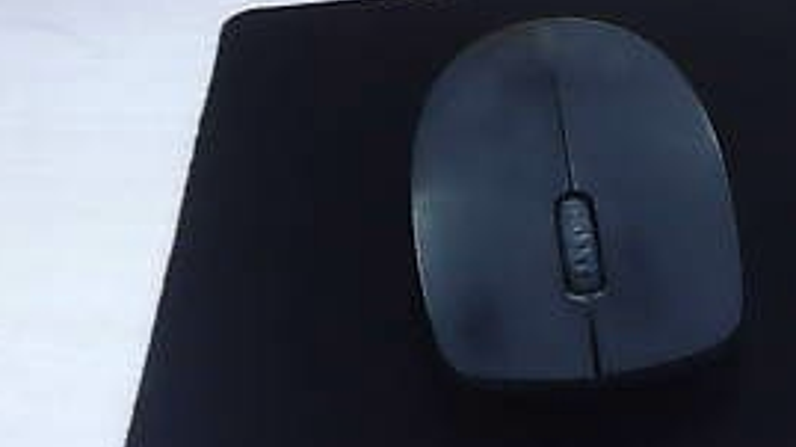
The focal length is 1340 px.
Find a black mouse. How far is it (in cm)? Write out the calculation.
Pixel: (572, 205)
Edges: (414, 226), (727, 174)
Size in the image = √((727 − 414)² + (226 − 174)²) = 317 px
Physical size ≈ 6.1 cm
Depth = focal length × physical size ÷ size in the image = 1340 × 6.1 ÷ 317 = 25.8 cm
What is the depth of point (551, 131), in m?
0.265
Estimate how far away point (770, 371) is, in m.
0.251
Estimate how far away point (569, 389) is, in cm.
24.7
